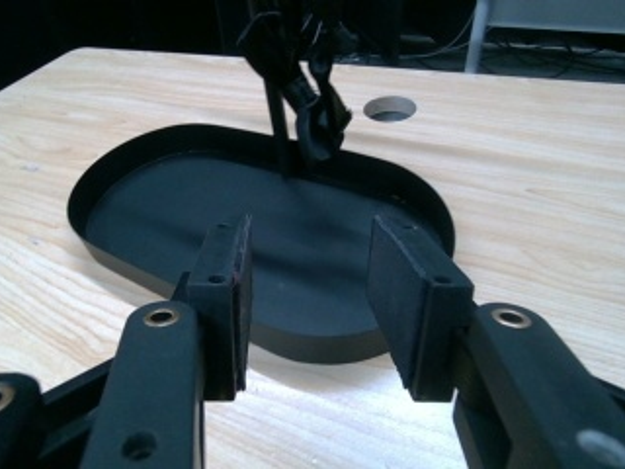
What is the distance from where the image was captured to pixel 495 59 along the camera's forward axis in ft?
5.860

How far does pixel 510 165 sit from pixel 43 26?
1358 mm

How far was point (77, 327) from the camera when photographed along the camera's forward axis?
0.871 ft

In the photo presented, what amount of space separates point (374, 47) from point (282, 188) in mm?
1611

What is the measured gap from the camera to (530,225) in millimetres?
294

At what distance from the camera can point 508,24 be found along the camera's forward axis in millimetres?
1441

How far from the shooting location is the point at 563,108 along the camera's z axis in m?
0.387

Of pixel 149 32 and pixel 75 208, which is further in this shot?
pixel 149 32

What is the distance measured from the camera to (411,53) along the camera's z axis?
1.876 meters

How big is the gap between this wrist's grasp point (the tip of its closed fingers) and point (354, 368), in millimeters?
136

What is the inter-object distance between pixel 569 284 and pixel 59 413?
0.273m

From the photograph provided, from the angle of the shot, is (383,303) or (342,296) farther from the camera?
(342,296)

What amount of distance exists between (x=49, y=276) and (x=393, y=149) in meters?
0.293

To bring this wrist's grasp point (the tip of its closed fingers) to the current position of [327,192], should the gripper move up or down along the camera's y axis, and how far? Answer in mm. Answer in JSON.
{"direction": "up", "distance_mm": 41}

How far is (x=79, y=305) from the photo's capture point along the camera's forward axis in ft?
0.911

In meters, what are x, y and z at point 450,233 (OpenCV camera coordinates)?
(0.082, 0.000, 0.262)

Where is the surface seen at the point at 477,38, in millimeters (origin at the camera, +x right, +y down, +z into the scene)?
(549, -658, 1469)

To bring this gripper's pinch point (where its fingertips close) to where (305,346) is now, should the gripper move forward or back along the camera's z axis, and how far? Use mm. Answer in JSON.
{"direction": "forward", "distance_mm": 109}

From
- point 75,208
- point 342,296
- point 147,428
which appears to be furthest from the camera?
point 75,208

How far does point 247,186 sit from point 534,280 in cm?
21.4

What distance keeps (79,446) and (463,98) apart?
430 millimetres

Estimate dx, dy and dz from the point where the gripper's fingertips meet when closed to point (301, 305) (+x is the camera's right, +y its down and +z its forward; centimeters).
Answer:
(-0.6, 3.5, 14.7)

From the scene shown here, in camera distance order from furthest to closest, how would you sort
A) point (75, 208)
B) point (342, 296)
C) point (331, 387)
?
point (75, 208), point (342, 296), point (331, 387)

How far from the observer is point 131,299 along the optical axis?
0.277m

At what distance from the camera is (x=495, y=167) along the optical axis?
0.340 meters

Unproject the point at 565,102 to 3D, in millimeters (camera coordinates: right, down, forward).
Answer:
(222, -116, 393)
